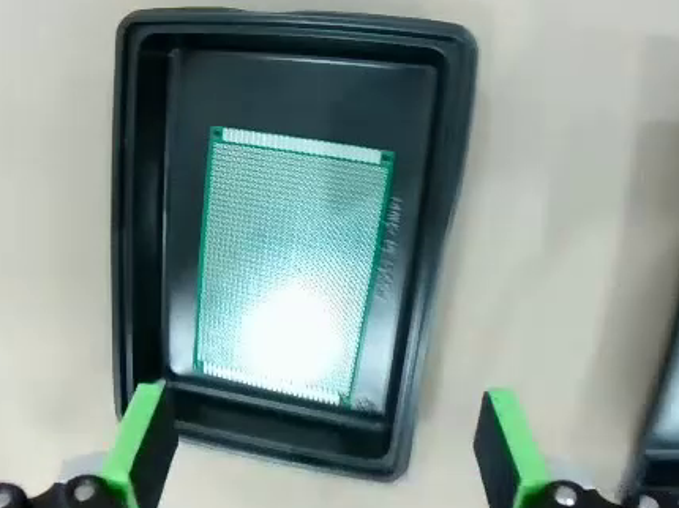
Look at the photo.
the tray seen at column 136, row 212 depth value = 230 mm.
the BCB seen at column 294, row 265 depth from viewpoint = 249 mm.
Distance (the tray seen at column 136, row 212, the BCB seen at column 294, row 265) = 73 mm.
the surface at column 330, row 239 camera range = 242 mm.
the surface at column 71, row 235 camera distance = 266 mm.
3D distance between the surface at column 48, row 393 and the surface at column 330, row 239 = 198 mm.
estimated depth of the surface at column 48, row 393 = 296 mm.
